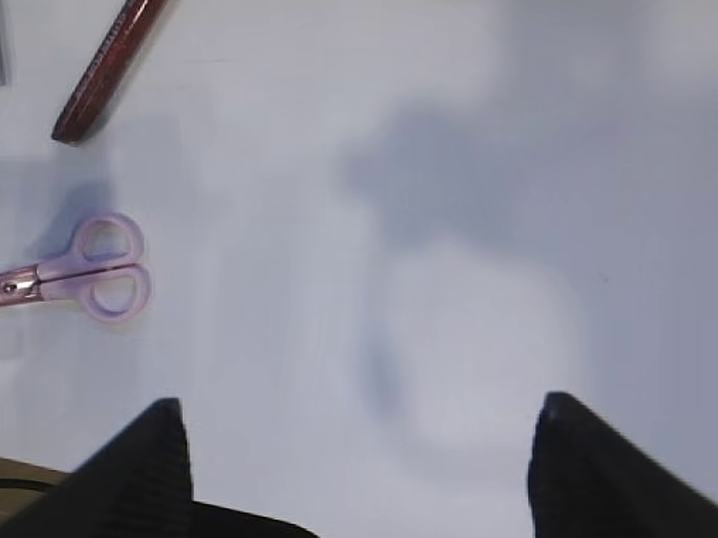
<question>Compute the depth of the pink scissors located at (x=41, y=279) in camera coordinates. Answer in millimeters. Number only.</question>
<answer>350</answer>
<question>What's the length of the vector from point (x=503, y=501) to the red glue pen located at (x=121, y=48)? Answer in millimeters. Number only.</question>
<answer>272</answer>
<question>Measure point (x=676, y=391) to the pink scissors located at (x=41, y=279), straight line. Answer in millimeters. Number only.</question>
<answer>299</answer>
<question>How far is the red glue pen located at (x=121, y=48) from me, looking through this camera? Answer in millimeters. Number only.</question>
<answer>332</answer>
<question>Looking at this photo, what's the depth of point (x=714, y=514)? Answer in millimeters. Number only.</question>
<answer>80</answer>
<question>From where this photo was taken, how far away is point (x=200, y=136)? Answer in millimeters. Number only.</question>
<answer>334</answer>
